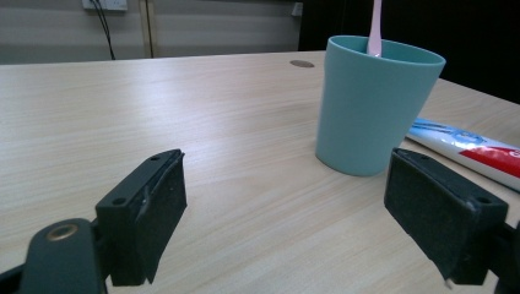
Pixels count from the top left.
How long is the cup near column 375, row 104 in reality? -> Best guess, 12.2 cm.
